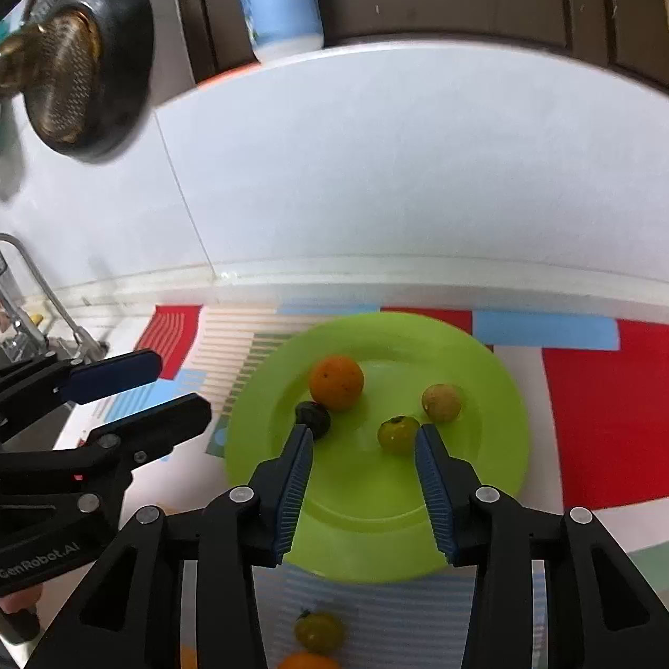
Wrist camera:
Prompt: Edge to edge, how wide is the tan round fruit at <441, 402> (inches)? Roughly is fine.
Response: 1 in

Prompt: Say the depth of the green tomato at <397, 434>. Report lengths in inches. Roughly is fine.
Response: 8 in

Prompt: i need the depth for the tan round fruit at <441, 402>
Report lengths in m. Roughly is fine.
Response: 0.22 m

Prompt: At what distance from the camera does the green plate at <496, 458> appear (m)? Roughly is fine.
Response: 0.19 m

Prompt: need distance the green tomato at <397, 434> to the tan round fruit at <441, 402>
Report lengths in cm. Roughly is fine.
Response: 4 cm

